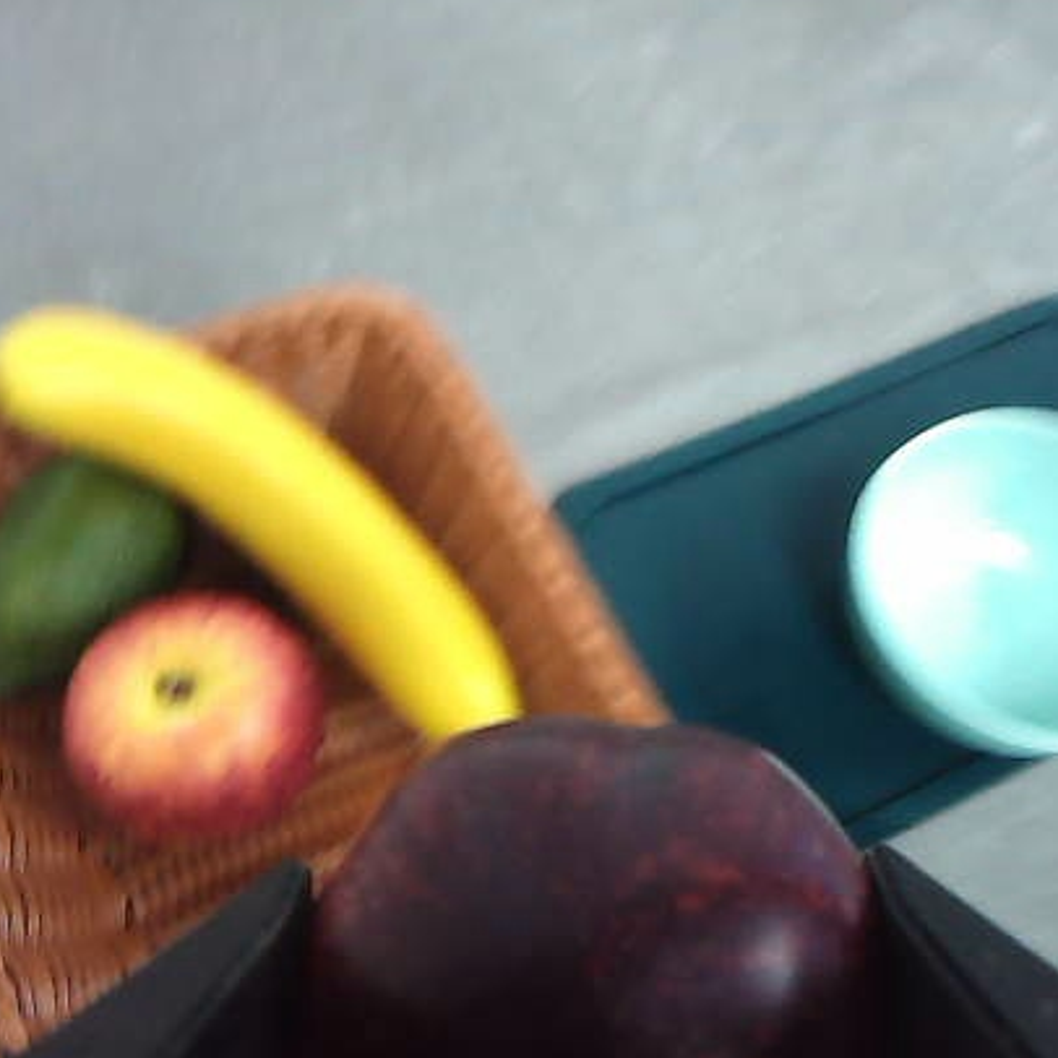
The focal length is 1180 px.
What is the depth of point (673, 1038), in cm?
9.1
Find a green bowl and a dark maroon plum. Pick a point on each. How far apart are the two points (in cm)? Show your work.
Green bowl: at (1043, 585), depth ≈ 43.7 cm
Dark maroon plum: at (592, 968), depth ≈ 9.3 cm
Gap in the image plane ≈ 17.0 cm
Depth gap = 43.7 − 9.3 = 34.4 cm
Straight-line distance = √(gap in the image plane² + depth gap²) = √(17.0² + 34.4²) = 38.4 cm
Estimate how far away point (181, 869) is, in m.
0.36
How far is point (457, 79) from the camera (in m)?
0.52
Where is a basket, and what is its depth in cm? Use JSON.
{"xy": [29, 866], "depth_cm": 33.1}
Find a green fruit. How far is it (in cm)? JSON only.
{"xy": [61, 564], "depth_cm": 34.4}
